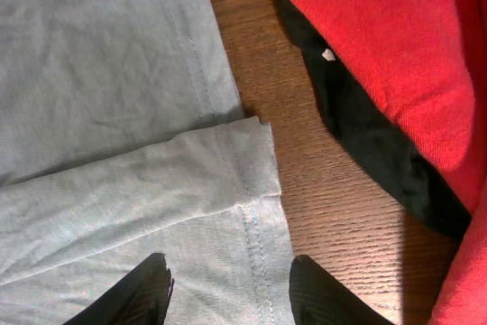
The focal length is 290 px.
The end-effector-frame vertical offset from the gripper line to the dark cloth at [381, 149] comes out to 0.9 inches up.
From the fingertips, the distance to the grey garment at [47, 237] comes to 4.7 inches.
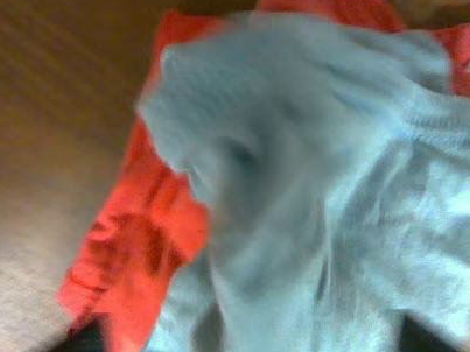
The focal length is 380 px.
The end-effector-frame vertical offset from the gripper line to the grey garment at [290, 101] comes out to 1.6 inches up.
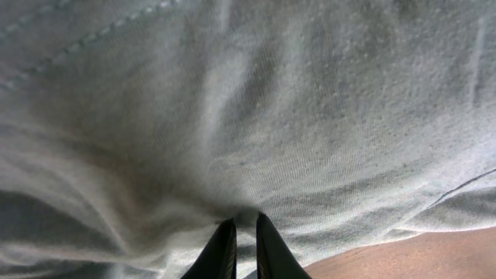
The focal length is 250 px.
The end-effector-frame vertical offset from the gripper line to the grey garment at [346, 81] comes out to 2.3 inches up.
